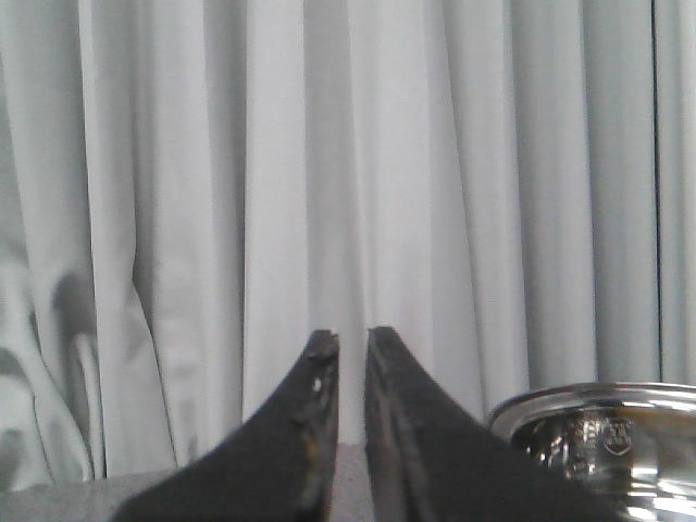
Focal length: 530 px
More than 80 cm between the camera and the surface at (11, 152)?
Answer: No.
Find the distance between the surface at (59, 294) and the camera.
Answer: 62.2 cm.
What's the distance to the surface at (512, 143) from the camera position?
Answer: 73.8 cm.
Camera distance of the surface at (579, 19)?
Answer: 77.0 cm.
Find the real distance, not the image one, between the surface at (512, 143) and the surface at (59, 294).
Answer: 60.2 cm.
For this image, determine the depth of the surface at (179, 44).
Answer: 64.3 cm.
